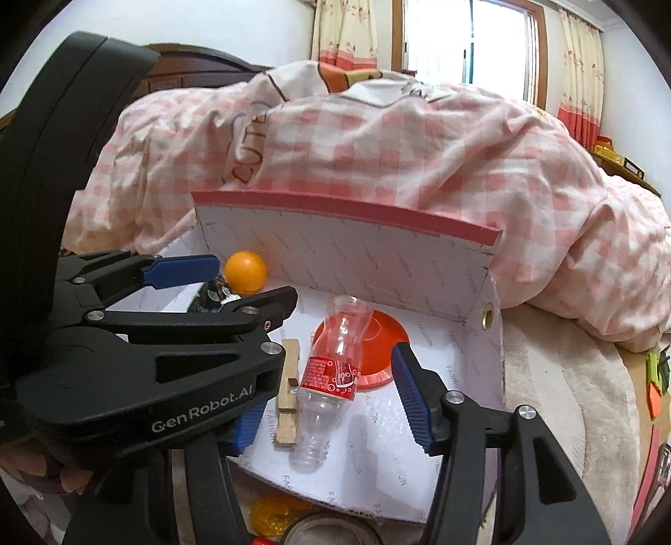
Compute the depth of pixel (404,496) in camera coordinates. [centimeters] I'd estimate 10.1 cm.
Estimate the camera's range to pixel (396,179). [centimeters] The camera is 19.0 cm from pixel (396,179).
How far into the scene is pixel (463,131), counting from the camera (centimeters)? About 16.8 cm.
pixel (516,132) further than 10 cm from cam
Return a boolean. True
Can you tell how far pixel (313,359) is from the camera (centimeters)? Close to 13.8 cm.
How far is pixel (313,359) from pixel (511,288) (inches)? Somewhere around 6.2 in.
